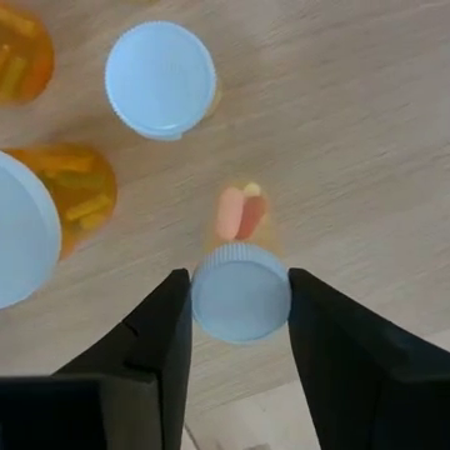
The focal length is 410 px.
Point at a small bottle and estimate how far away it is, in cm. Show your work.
Location: (241, 283)
Edges: (195, 270), (276, 257)
Apparent size = √((276 − 195)² + (270 − 257)²) = 82 px
Real size ≈ 2.0 cm
Depth = focal length × real size ÷ apparent size = 410 × 2.0 ÷ 82 = 10.0 cm
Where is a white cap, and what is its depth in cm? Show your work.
Location: (160, 81)
Edges: (120, 38), (200, 119)
Apparent size = √((200 − 120)² + (119 − 38)²) = 114 px
Real size ≈ 2.6 cm
Depth = focal length × real size ÷ apparent size = 410 × 2.6 ÷ 114 = 9.4 cm
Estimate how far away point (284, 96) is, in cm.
15.3
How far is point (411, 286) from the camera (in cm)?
16.7
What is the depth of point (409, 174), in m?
0.16
